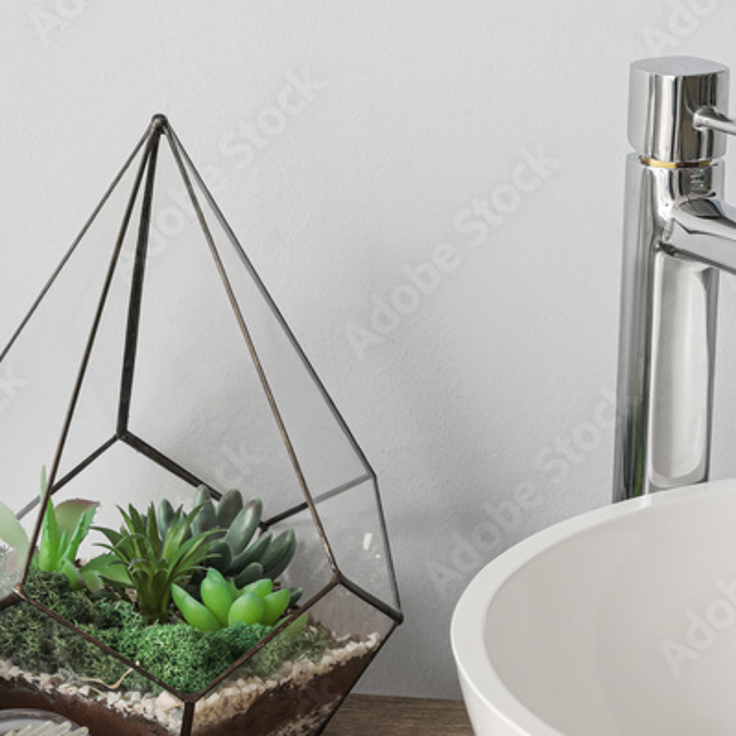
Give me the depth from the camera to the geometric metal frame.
105.3 centimeters
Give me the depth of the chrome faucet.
93.4 centimeters
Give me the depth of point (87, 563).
95.8 centimeters
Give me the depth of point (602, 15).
99.2 centimeters
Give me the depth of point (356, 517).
98.5 centimeters
